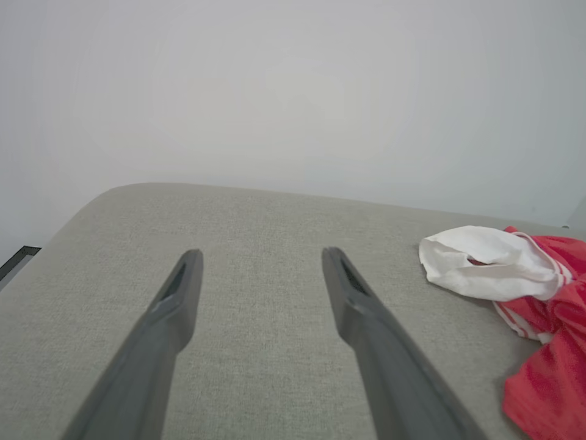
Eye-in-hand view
1. How far is the point at column 565, row 162 from me, looking through this camera?
1. 608.5 cm 2. 140.8 cm 3. 67.7 cm 4. 292.7 cm
3. 67.7 cm
2. Distance from the point at column 546, row 158 to the point at column 47, row 313?
1. 89.4 cm 2. 187.8 cm 3. 42.6 cm
1. 89.4 cm
3. Give me the range from the camera to the point at column 47, row 313.
1. 25.9 cm 2. 18.5 cm 3. 13.2 cm
1. 25.9 cm
4. which one is more distant the point at column 284, row 60 or the point at column 238, row 201
1. the point at column 238, row 201 2. the point at column 284, row 60
2. the point at column 284, row 60
5. How far is the point at column 565, row 162 located from the point at column 284, row 60?
1. 29.5 cm 2. 63.8 cm
2. 63.8 cm
6. how far is it the point at column 238, row 201 to the point at column 313, row 139
1. 43.4 cm 2. 6.6 cm 3. 12.4 cm 4. 23.2 cm
4. 23.2 cm
7. Say the depth of the point at column 400, row 168.
1. 94.1 cm 2. 64.9 cm
2. 64.9 cm
8. Let me know the depth of the point at column 313, row 139.
1. 99.8 cm 2. 35.7 cm 3. 59.7 cm
3. 59.7 cm
